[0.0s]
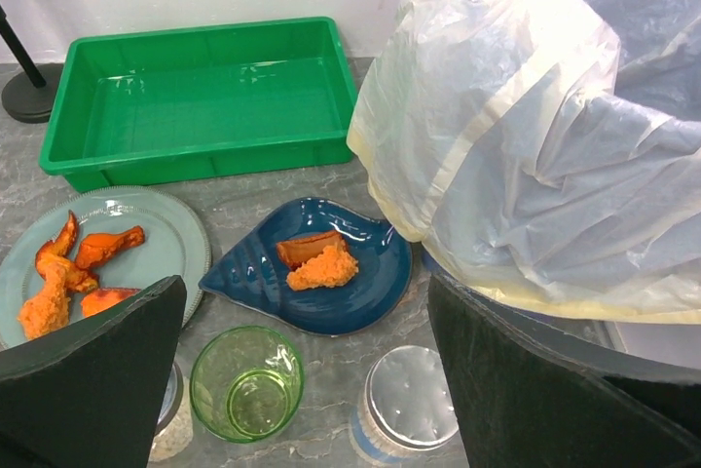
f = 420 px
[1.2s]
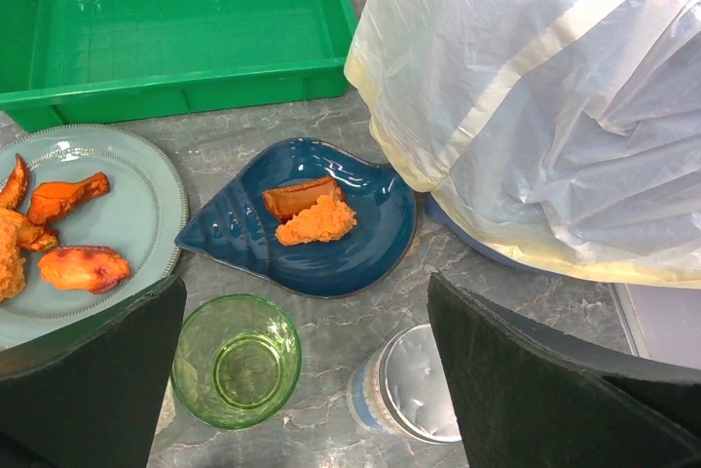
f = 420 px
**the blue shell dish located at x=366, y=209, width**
It measures about 17.0 centimeters.

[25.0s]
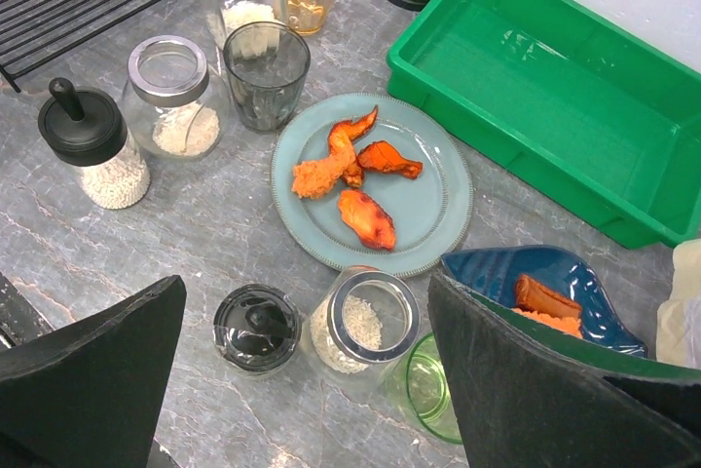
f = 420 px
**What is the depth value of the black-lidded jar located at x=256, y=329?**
28.8 centimeters or so.

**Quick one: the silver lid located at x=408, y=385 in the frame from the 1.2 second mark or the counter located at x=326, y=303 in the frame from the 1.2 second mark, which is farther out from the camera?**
The counter is deeper.

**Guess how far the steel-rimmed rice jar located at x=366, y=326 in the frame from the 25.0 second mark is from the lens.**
About 30.8 centimeters from the camera.

